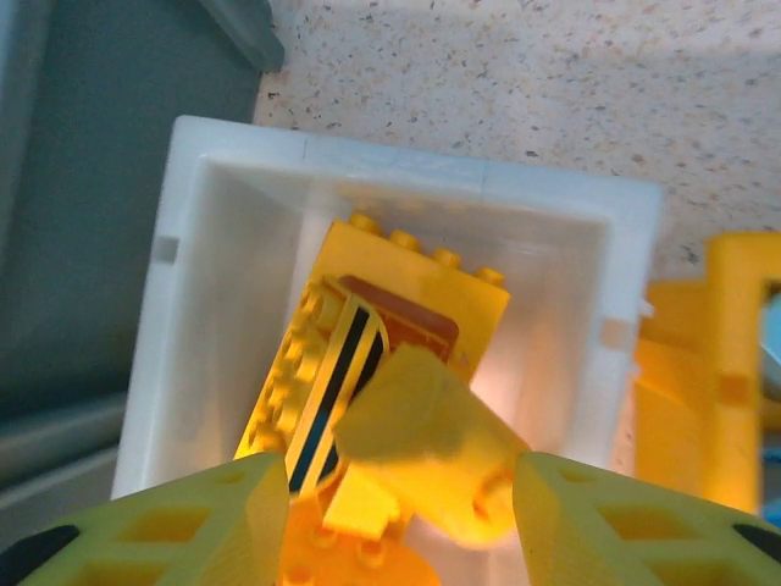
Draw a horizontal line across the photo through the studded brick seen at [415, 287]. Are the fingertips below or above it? below
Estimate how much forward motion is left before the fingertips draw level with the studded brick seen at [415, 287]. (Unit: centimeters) approx. 7.4 centimeters
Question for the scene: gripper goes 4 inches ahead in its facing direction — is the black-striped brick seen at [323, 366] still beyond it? no
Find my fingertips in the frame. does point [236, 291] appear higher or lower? higher
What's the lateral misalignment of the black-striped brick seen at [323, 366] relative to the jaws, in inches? left by 0.8 inches
